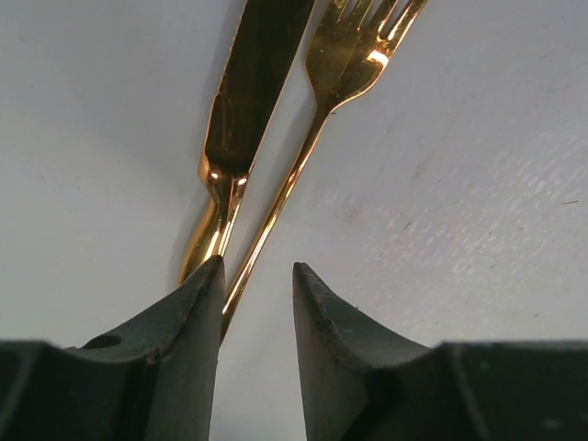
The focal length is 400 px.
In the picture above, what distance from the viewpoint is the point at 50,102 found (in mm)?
128

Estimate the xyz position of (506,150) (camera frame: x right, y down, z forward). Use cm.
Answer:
(7.3, -2.4, 14.2)

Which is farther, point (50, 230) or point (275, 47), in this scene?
point (50, 230)

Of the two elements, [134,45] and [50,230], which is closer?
[134,45]

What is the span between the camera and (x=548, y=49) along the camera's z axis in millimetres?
121

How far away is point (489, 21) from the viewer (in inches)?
4.58

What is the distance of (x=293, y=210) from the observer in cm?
15.9

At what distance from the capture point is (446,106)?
0.13 meters

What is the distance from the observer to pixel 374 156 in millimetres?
143

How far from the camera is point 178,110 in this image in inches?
5.09

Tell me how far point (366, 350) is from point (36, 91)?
0.13 meters

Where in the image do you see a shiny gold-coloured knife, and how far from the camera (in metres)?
(245,101), 0.126 metres

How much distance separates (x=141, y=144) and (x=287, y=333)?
0.408 feet

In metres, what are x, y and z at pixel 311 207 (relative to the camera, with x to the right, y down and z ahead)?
(0.007, -0.005, 0.157)

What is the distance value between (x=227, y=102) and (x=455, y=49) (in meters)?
0.07

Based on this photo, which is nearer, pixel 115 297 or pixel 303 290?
pixel 303 290

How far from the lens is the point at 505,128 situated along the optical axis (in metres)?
0.14

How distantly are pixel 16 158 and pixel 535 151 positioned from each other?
7.43 inches
